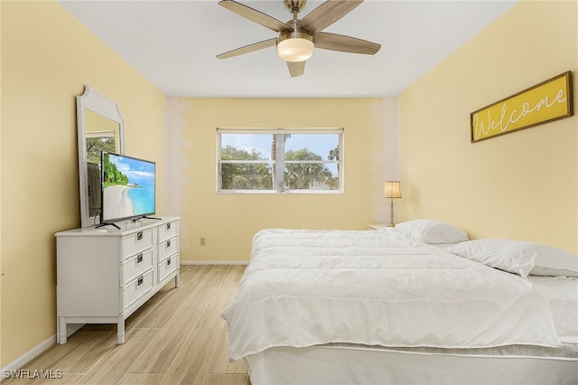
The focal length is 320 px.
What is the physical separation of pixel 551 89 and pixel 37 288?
3816mm

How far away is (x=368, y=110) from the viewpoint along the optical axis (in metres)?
4.92

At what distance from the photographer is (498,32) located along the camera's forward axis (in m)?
2.64

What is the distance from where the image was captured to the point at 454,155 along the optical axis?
131 inches

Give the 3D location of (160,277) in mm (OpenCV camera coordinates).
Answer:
(-1302, 864, 3213)

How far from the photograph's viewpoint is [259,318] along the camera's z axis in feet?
5.14

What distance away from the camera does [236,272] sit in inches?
176

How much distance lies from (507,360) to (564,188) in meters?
1.23

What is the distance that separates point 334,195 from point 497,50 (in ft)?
9.17

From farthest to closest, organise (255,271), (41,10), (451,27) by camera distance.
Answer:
(451,27), (41,10), (255,271)

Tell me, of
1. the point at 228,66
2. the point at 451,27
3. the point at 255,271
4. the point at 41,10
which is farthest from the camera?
the point at 228,66

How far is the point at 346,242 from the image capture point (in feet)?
9.18

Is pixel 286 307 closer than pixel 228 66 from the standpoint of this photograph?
Yes

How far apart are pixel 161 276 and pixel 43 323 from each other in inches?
41.2

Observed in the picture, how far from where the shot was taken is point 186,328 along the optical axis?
267 cm

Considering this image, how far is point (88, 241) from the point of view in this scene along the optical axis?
7.90ft

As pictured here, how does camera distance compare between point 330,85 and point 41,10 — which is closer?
point 41,10

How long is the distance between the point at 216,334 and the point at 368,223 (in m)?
3.08

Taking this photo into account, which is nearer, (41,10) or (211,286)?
(41,10)

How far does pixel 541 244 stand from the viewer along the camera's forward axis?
6.63 ft

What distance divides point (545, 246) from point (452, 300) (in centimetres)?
88

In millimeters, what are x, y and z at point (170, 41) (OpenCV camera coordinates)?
(-1132, -1442, 3027)

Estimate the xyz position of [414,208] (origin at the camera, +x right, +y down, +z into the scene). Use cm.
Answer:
(171, 22, 434)
